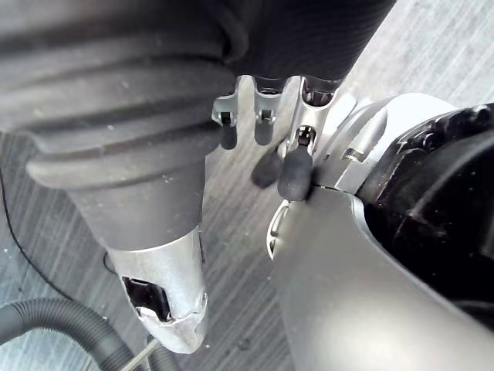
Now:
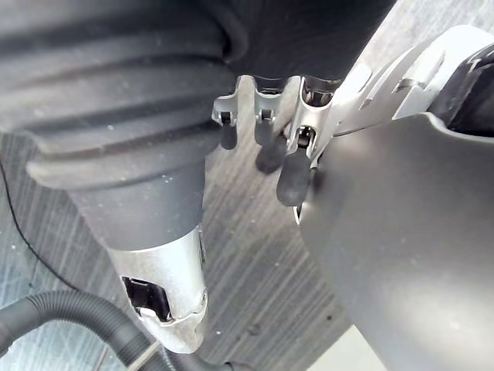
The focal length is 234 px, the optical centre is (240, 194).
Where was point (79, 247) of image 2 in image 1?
[71, 254]
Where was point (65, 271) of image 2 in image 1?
[56, 277]
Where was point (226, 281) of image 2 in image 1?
[218, 294]
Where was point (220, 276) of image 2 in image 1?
[212, 288]
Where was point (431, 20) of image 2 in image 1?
[423, 48]
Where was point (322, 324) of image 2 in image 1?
hidden
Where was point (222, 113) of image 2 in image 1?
on the gripper
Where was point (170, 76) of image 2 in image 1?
on the gripper
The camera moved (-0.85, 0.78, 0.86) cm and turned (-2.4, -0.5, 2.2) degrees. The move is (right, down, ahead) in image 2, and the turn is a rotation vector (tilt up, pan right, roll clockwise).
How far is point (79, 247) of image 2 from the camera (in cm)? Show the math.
Match in image 1: (71, 254)
Lens distortion: small
Without the rotation = (71, 254) rotated by (2.4, 0.5, -2.2) degrees = (78, 250)
Parallax in y = 250 - 247 = 3 px, too small to triangulate
Estimated depth ≈ 77.7 cm
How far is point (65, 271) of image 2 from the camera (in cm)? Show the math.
Match in image 1: (56, 277)
Lens distortion: small
Without the rotation = (56, 277) rotated by (2.4, 0.5, -2.2) degrees = (65, 272)
Parallax in y = 272 - 271 = 1 px, too small to triangulate
Estimated depth ≈ 81.2 cm
